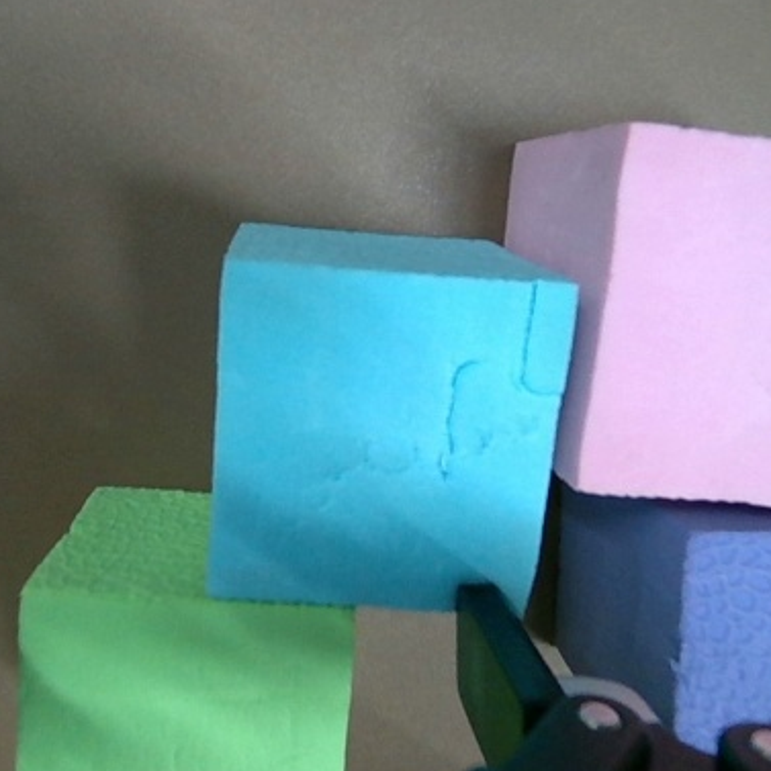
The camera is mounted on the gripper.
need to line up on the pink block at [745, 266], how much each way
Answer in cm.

The in-plane displacement between the gripper axis and the pink block at [745, 266] amounts to 8.8 cm to the right and 7.0 cm up.

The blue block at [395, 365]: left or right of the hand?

Relative to my fingers, the blue block at [395, 365] is on my right.

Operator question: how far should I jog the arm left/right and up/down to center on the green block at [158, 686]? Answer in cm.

Aligning the claw with the green block at [158, 686] in the gripper's own frame takes 1.0 cm to the left and 0.5 cm down.

